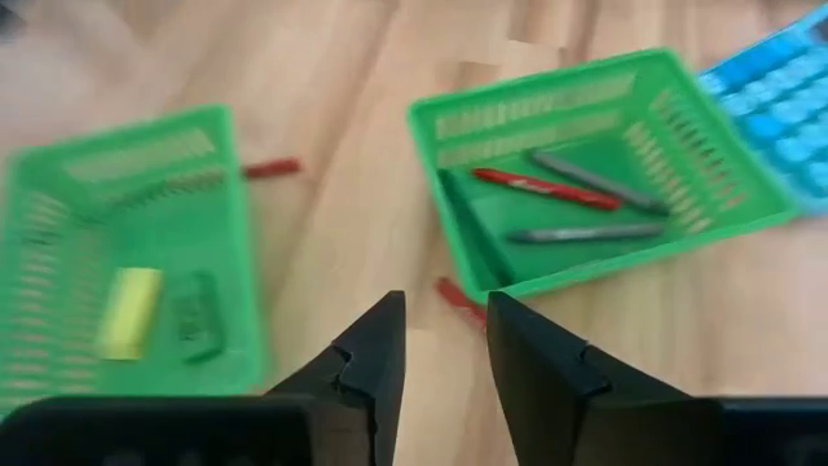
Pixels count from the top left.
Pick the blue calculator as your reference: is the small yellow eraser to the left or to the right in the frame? left
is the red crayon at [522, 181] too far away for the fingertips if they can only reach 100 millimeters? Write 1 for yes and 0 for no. 1
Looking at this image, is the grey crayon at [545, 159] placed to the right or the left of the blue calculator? left
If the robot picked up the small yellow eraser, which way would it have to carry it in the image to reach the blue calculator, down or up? up
